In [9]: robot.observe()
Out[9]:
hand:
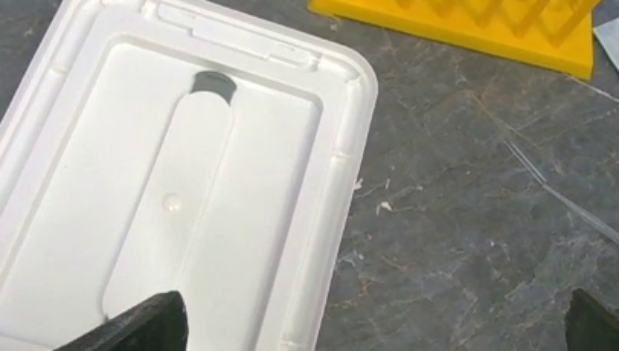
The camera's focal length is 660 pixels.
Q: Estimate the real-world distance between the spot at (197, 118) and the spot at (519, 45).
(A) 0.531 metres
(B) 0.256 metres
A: (B) 0.256 metres
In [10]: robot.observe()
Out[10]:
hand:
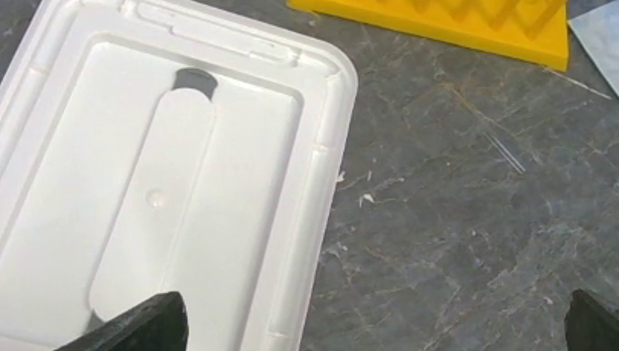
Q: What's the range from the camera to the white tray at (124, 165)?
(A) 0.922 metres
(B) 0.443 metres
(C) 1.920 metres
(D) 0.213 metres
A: (B) 0.443 metres
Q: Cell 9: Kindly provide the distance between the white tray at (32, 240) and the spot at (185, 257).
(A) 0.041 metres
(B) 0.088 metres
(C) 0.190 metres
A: (B) 0.088 metres
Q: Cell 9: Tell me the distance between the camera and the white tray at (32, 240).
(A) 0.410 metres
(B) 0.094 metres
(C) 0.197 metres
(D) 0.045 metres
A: (A) 0.410 metres
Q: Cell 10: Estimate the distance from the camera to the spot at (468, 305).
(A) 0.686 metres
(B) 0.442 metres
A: (B) 0.442 metres
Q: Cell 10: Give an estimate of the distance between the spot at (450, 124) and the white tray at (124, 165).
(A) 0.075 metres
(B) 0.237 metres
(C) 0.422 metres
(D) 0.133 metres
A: (B) 0.237 metres
